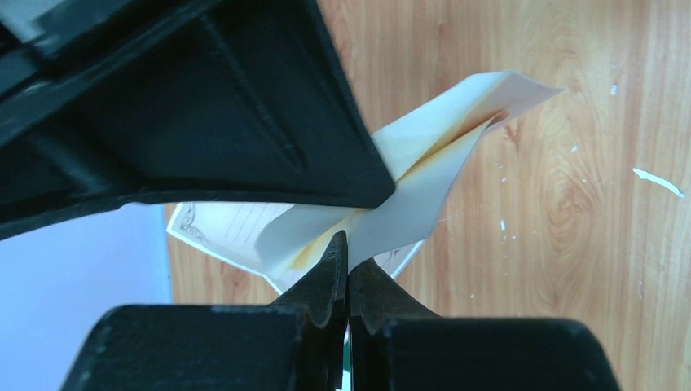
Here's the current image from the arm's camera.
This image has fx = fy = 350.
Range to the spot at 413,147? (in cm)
12.2 cm

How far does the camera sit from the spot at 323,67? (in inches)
3.7 in

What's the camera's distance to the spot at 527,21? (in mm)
271 mm

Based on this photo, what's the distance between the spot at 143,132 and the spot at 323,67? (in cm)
4.7 cm

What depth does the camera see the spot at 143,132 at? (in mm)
80 mm

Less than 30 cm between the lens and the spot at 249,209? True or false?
False

